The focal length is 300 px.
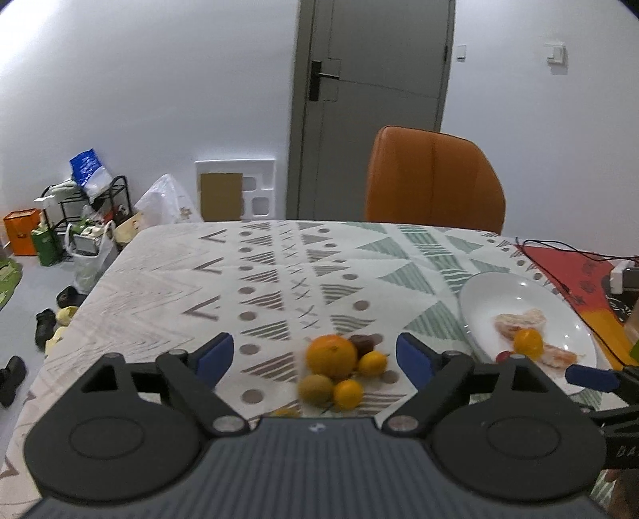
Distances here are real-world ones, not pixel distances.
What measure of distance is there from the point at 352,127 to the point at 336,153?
182 mm

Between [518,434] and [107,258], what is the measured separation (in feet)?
5.756

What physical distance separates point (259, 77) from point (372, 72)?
2.025 feet

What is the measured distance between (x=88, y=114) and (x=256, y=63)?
3.542ft

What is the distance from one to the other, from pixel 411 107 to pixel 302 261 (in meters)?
1.538

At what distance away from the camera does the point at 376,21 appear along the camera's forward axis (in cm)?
119.3

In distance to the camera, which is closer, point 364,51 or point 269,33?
point 269,33

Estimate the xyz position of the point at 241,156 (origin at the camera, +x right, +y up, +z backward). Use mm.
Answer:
(-425, 621, -1556)

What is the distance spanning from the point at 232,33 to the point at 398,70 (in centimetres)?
93.5

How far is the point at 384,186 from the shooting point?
680 mm

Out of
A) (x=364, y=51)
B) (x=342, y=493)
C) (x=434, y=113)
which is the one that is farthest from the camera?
(x=434, y=113)

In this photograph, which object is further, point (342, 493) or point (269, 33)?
point (269, 33)

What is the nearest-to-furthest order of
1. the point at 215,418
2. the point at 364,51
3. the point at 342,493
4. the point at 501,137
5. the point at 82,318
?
the point at 342,493
the point at 215,418
the point at 82,318
the point at 501,137
the point at 364,51

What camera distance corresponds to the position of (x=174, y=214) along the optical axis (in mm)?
1405

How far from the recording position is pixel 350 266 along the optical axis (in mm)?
394

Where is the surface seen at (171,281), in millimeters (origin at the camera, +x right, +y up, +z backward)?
(-184, -19, -344)

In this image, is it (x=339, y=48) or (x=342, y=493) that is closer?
(x=342, y=493)

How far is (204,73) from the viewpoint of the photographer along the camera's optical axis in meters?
1.261

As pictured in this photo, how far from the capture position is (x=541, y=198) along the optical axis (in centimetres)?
88.5

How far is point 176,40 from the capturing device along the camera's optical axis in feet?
3.649

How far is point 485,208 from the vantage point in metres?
0.778

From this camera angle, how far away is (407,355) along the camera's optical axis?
0.416 feet

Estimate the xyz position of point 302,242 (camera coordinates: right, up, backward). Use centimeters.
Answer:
(-2.2, 3.6, -44.7)
